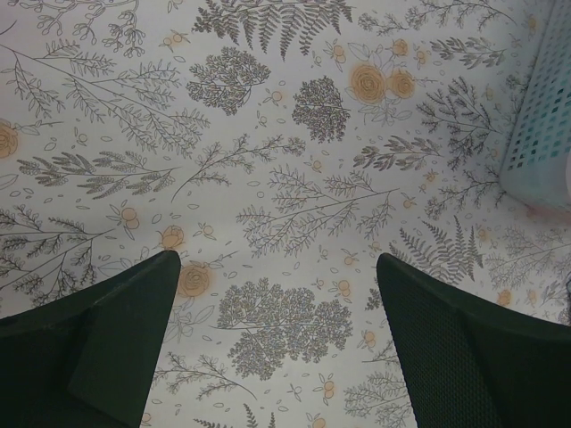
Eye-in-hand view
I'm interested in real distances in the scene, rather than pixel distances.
The Euclidean distance from the spot at pixel column 43, row 273 to the spot at pixel column 29, row 395 measures 23.4 cm.
How much farther the spot at pixel column 340, row 232 is than the spot at pixel column 29, row 395 from the camera: 27.2 cm.
The spot at pixel column 107, row 161 appears at a camera distance of 27.2 cm.
